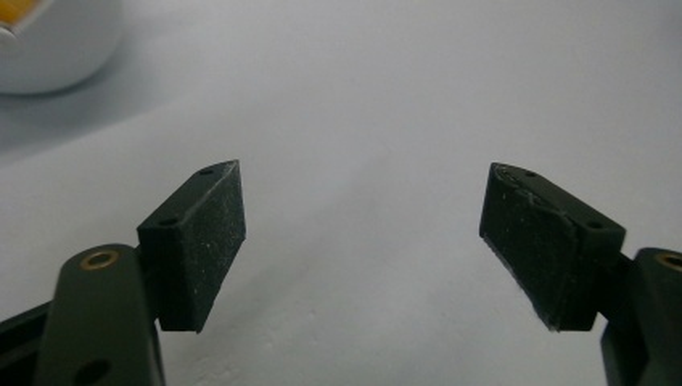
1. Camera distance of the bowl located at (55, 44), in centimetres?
13.1
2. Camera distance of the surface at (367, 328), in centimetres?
14.4
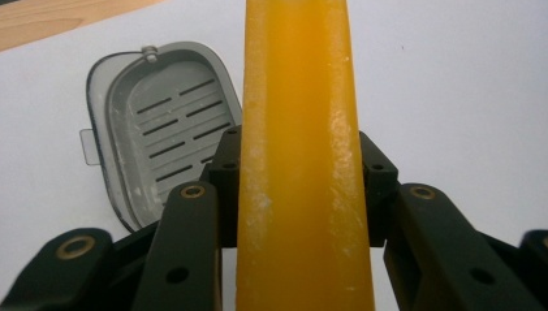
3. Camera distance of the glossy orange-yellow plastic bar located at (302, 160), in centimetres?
7.5
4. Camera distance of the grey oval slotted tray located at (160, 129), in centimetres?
18.3
